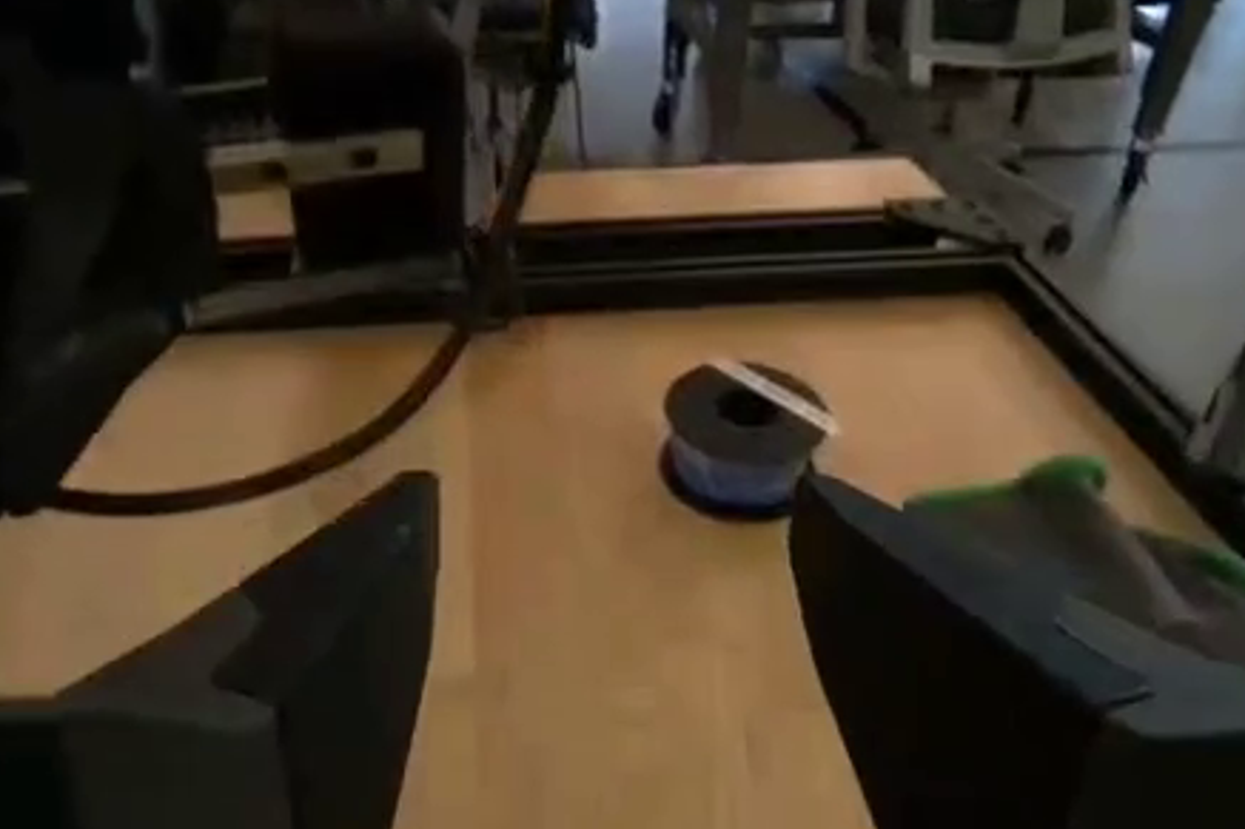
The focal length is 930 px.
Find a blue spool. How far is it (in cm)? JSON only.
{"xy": [736, 448], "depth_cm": 36.8}
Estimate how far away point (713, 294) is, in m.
0.513
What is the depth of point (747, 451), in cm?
36.7
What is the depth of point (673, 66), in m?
2.981
